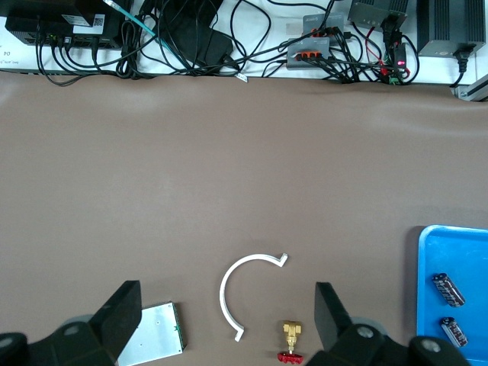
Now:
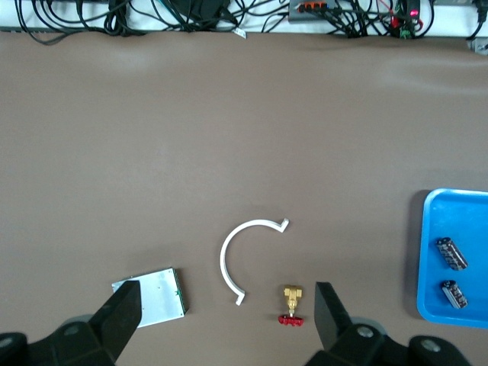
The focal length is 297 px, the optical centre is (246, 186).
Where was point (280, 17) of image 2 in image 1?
[279, 64]
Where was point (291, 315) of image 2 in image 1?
[291, 352]
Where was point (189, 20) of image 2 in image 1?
[195, 66]
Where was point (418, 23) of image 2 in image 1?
[405, 71]
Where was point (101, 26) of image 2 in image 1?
[113, 69]
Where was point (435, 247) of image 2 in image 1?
[432, 283]
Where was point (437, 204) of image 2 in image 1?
[431, 240]
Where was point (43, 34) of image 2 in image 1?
[59, 76]
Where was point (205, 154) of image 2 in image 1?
[207, 189]
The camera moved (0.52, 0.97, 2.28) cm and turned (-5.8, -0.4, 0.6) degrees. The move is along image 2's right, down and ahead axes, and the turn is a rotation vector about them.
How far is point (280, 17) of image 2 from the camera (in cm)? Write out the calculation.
Same point in image 1: (279, 64)
Lens distortion: small
With the camera's turn undone = (279, 64) rotated by (5.8, 0.4, -0.6) degrees = (281, 27)
Parallax in y = 27 - 17 = 10 px
Pixels from centre = 27 - 186 = -159 px
Depth = (focal length * move down - pixels from centre * move ahead) / parallax = (297 * 0.97 - (-159) * 2.28) / 10 = (288.09 - (-362.52)) / 10 = 650.61 / 10 = 65.1 cm
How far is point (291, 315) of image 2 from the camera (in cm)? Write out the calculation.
Same point in image 1: (291, 352)
Lens distortion: small
With the camera's turn undone = (291, 352) rotated by (5.8, 0.4, -0.6) degrees = (292, 314)
Parallax in x = 292 - 291 = 1 px, too small to triangulate
Depth by eye ≈ 58.6 cm
